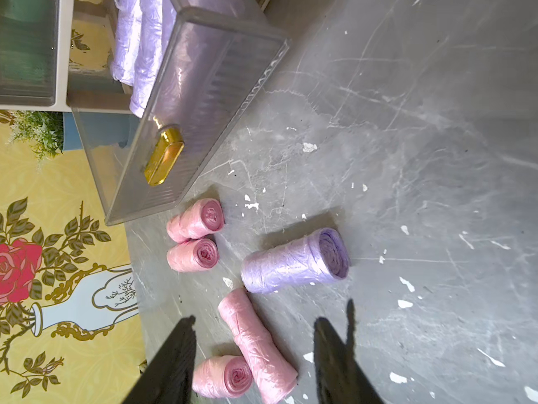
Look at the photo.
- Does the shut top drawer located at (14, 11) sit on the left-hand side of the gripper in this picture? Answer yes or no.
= yes
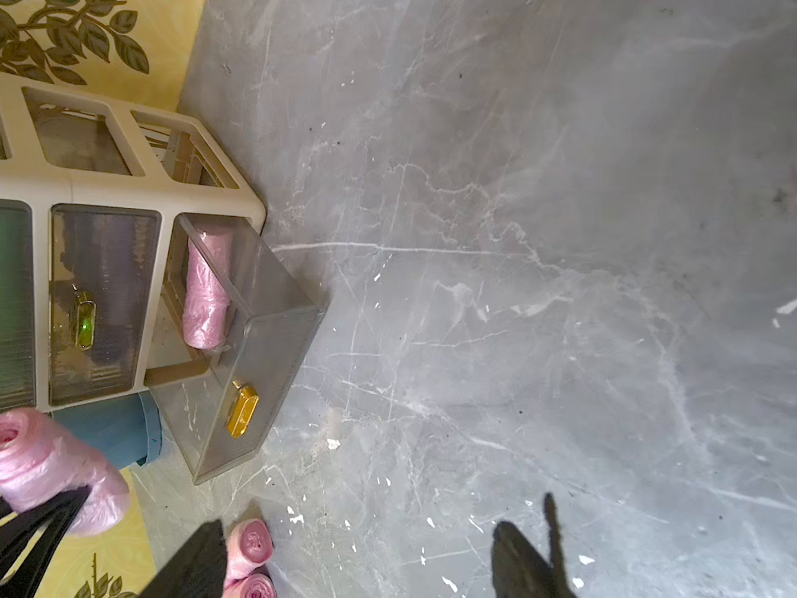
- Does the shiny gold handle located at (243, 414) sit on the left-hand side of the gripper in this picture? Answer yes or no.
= yes
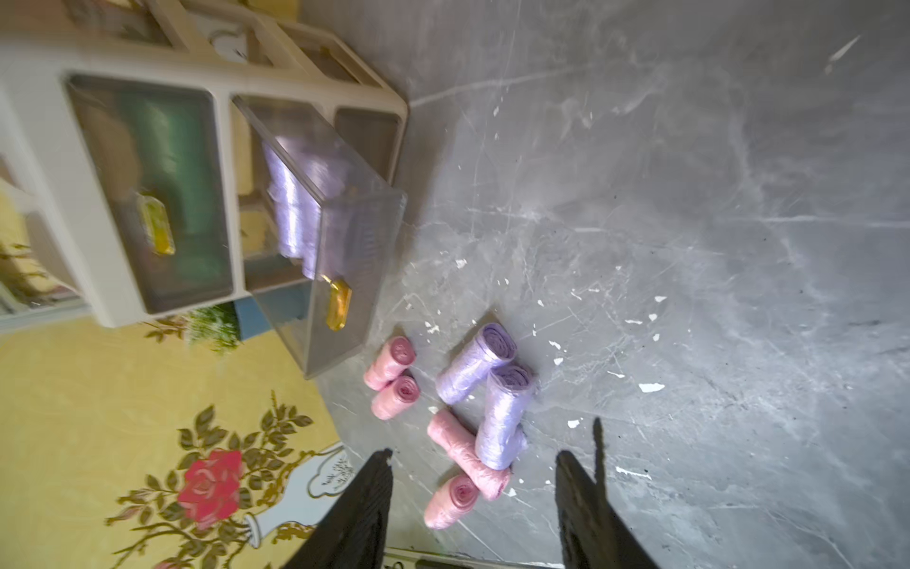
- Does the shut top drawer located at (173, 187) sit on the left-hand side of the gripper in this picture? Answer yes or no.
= yes
